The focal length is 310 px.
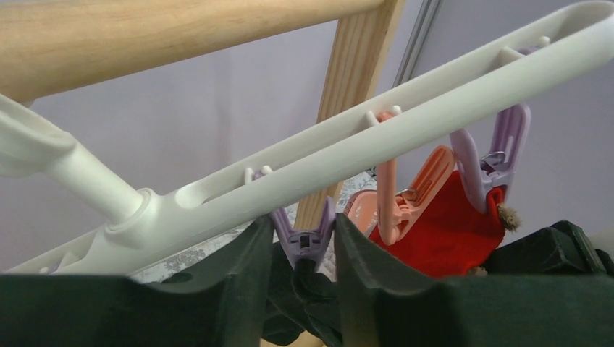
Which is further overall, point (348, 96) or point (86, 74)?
point (348, 96)

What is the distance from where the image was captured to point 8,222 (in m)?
0.432

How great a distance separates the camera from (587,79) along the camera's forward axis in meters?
0.531

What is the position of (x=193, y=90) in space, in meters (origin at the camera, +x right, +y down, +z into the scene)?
(-0.178, -0.133, 0.479)

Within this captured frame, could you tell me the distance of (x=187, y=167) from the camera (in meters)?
0.569

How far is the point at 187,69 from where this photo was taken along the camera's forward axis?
1.482ft

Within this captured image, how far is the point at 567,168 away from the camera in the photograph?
0.594 metres

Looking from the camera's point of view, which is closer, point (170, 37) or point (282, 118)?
point (170, 37)

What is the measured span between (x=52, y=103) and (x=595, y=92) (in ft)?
2.691

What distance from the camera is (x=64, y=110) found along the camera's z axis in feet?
1.270

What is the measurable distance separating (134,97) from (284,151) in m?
0.390

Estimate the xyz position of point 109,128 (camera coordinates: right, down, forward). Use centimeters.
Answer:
(-28.1, -6.8, 43.5)

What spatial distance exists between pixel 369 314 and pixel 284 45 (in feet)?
1.737

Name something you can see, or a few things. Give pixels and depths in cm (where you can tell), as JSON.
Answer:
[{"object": "white plastic bar hanger", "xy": [376, 136]}, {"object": "small lilac plastic clip", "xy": [308, 242], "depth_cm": 14.7}, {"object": "orange plastic clip", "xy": [397, 206]}, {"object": "plain black sock", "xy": [300, 288], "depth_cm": 16.0}]

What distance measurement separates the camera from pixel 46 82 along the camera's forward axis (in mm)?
97

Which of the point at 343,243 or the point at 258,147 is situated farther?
the point at 258,147

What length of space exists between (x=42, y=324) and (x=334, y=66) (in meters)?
0.285

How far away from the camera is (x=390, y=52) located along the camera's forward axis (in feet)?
2.382
